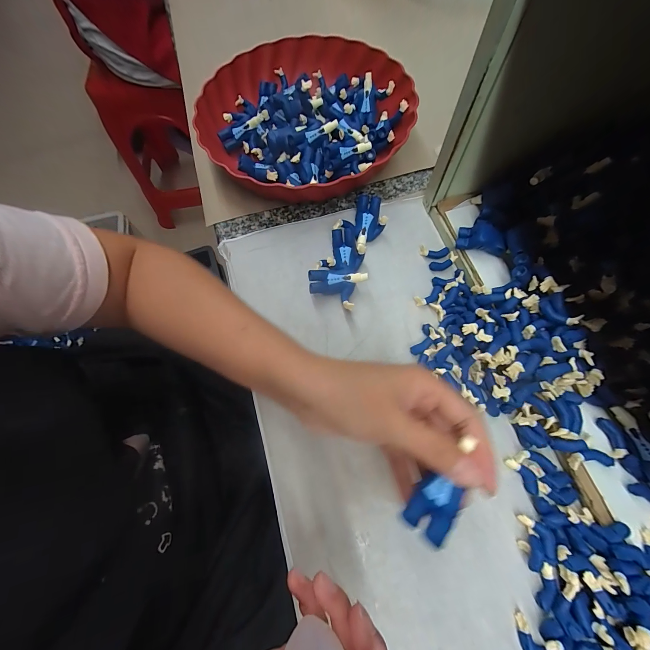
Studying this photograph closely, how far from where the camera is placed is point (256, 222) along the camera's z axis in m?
0.333

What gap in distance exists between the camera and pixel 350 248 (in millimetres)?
296

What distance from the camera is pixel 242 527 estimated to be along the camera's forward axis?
1.059 ft

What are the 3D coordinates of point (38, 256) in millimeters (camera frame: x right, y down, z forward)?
(-178, -43, 181)

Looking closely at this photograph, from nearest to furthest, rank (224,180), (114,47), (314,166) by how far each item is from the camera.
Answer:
1. (314,166)
2. (224,180)
3. (114,47)

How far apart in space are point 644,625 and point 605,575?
1.09 inches

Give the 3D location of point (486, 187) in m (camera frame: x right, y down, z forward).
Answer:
(0.162, -0.137, 0.292)

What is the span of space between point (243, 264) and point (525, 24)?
0.282 metres

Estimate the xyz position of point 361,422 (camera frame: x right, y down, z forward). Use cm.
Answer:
(2.1, 5.6, 16.6)

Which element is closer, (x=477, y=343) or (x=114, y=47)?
(x=477, y=343)

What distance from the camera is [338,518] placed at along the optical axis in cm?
23.0

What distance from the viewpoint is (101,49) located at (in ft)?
2.400

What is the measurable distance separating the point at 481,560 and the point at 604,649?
7.5cm

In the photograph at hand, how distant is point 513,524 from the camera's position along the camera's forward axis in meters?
0.223

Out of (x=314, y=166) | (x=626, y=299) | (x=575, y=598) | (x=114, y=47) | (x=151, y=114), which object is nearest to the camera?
(x=575, y=598)

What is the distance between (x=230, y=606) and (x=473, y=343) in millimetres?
349

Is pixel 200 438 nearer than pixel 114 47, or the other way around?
pixel 200 438

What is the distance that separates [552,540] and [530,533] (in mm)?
13

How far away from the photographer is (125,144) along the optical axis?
0.956 metres

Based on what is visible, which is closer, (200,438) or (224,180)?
(200,438)

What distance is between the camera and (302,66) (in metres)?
0.389

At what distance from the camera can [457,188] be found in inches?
11.68

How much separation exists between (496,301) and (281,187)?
0.229m
